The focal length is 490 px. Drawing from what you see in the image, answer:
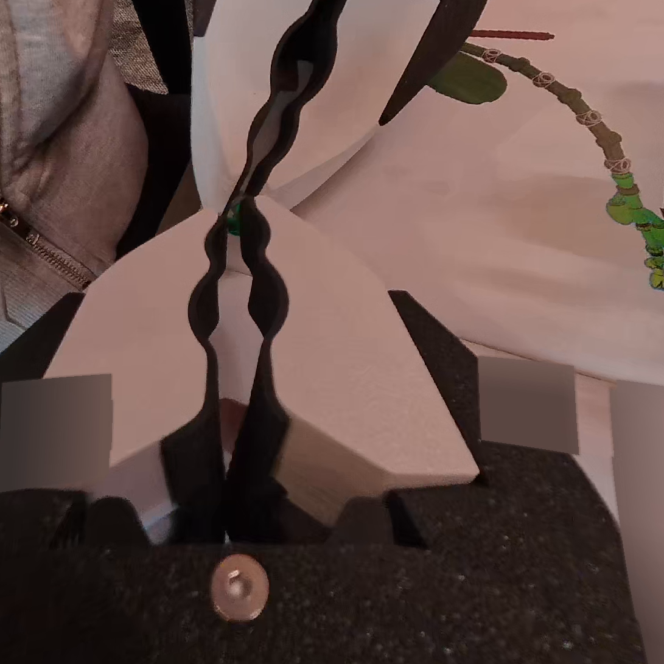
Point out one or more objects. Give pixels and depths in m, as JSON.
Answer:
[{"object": "white printed sheet", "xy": [544, 234], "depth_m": 0.176}]

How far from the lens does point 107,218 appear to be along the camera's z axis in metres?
0.226

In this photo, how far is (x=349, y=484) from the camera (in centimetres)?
7.0

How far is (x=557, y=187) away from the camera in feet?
0.594

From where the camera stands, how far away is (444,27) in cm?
14.2

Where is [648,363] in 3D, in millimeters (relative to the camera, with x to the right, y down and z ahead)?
(87, 5, 163)

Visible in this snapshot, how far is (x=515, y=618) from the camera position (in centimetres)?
5.7

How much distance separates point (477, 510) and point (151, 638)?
40mm

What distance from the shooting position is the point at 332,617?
0.054 meters

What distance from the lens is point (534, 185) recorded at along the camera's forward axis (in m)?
0.182

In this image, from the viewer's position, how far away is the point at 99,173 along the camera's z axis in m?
0.213

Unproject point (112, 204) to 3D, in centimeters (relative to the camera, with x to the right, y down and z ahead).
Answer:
(-11.4, -6.7, 22.7)
